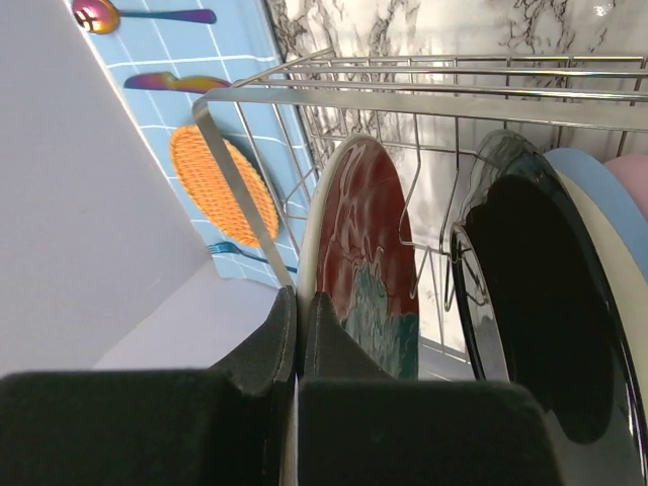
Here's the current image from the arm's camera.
How far from the surface at (499, 401) is the surface at (244, 32)?
373mm
Straight-line distance, the surface at (613, 266) to the surface at (412, 135)?
200mm
How far is the surface at (244, 32) from where the picture was taken?
337mm
Find the depth of the surface at (263, 47).
332mm
depth of the surface at (412, 135)
311mm
Range to the surface at (499, 401)?
32mm
Which one is closer up, the surface at (528, 172) or the surface at (626, 430)?
The surface at (626, 430)
